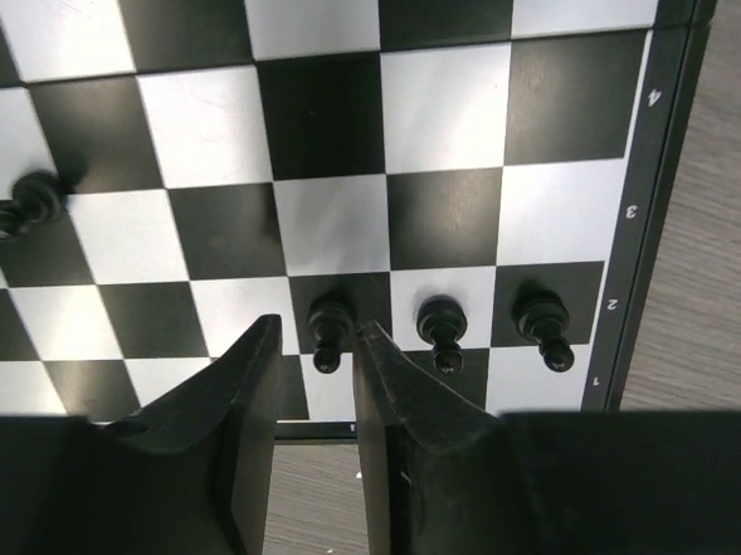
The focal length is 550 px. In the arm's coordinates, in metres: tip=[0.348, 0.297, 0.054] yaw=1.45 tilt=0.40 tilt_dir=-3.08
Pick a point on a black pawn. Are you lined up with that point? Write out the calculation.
Black pawn: at (328, 329)
Spot straight below the gripper: (319, 283)
Gap right in the picture ≈ 0.004 m
Gap up in the picture ≈ -0.015 m
Picture right, in the arm's axes = (cos(yaw), sin(yaw)) = (cos(1.45), sin(1.45)) = (0.121, 0.993)
Picture up, in the arm's axes = (-sin(yaw), cos(yaw)) = (-0.993, 0.121)
Move = gap right · picture right + gap up · picture up = 0.004 · (0.121, 0.993) + (-0.015) · (-0.993, 0.121) = (0.015, 0.002) m
Target = tip + move = (0.348, 0.297) + (0.015, 0.002) = (0.363, 0.299) m
Length of the move = √(0.015² + 0.002²) = 0.015 m
Lined up (within 0.02 m)? 0.015 < 0.02, so yes
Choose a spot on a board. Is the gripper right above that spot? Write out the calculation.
Board: at (301, 113)
Spot straight below the gripper: (319, 283)
Gap right in the picture ≈ -0.004 m
Gap up in the picture ≈ 0.053 m
Picture right, in the arm's axes = (cos(yaw), sin(yaw)) = (cos(1.45), sin(1.45)) = (0.121, 0.993)
Picture up, in the arm's axes = (-sin(yaw), cos(yaw)) = (-0.993, 0.121)
Move = gap right · picture right + gap up · picture up = -0.004 · (0.121, 0.993) + 0.053 · (-0.993, 0.121) = (-0.053, 0.002) m
Target = tip + move = (0.348, 0.297) + (-0.053, 0.002) = (0.295, 0.299) m
Length of the move = √((-0.053)² + 0.002²) = 0.053 m
Lined up (within 0.02 m)? 0.053 ≥ 0.02, so no
